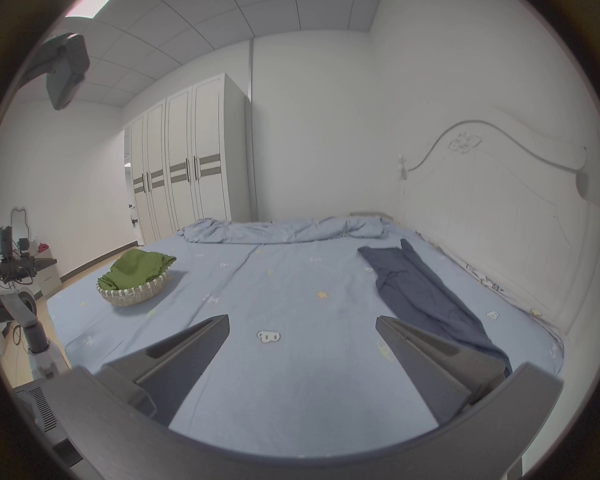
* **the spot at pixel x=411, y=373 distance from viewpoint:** 5.2 centimeters
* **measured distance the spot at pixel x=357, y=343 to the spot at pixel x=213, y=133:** 179.5 centimeters
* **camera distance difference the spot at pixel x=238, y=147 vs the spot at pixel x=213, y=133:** 28.3 centimeters
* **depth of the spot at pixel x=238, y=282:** 52.3 centimeters
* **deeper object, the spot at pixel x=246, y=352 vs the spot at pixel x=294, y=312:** the spot at pixel x=294, y=312
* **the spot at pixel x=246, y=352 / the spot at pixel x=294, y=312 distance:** 15.2 centimeters
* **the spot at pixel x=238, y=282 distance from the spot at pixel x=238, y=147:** 157.4 centimeters
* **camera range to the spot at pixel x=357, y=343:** 28.3 centimeters
